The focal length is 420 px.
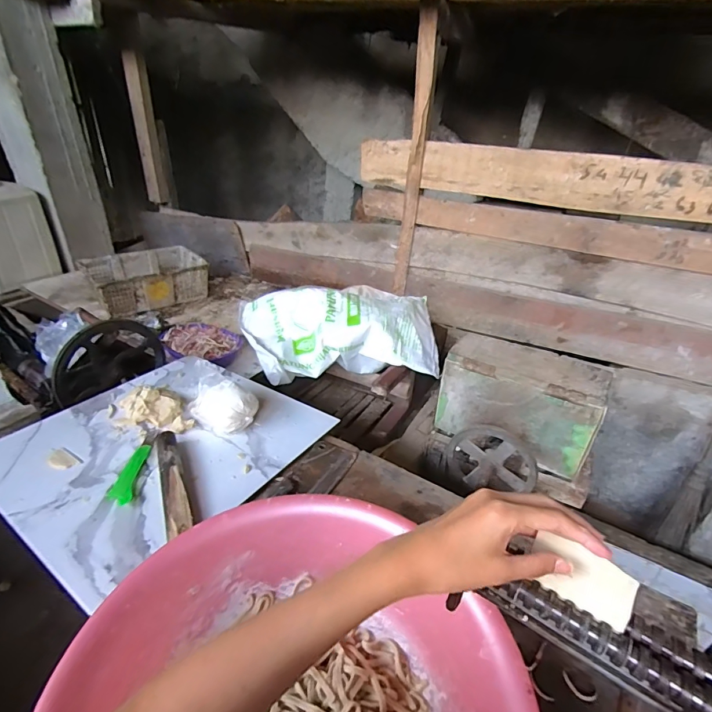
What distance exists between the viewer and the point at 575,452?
3.063 ft

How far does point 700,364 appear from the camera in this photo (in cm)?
145.9

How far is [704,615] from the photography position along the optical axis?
4.105ft

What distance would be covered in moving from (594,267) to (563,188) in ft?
0.974

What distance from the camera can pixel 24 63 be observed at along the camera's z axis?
1.734 meters

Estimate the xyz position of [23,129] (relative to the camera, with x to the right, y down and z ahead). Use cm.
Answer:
(-146.3, -99.9, 184.2)

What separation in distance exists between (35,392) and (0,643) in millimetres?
1162

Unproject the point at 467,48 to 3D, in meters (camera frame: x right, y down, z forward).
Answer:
(0.590, -1.635, 2.224)

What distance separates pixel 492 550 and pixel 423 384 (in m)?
1.205

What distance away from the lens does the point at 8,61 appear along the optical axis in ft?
5.670

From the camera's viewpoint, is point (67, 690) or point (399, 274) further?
point (399, 274)

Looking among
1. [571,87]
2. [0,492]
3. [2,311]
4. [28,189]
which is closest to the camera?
[0,492]

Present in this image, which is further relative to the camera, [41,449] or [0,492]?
[41,449]

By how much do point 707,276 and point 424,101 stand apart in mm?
1097

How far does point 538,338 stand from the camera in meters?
1.671

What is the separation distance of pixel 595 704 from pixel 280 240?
6.441ft

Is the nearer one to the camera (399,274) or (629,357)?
(629,357)

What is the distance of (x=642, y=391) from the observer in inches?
59.77

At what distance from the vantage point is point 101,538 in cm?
60.1

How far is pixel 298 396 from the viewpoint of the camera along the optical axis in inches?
63.22

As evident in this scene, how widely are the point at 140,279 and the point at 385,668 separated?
171.0 cm

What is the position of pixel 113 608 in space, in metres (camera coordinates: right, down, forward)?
(-0.245, 0.255, 0.421)

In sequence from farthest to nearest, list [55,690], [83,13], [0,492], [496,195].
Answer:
[83,13] > [496,195] > [0,492] > [55,690]
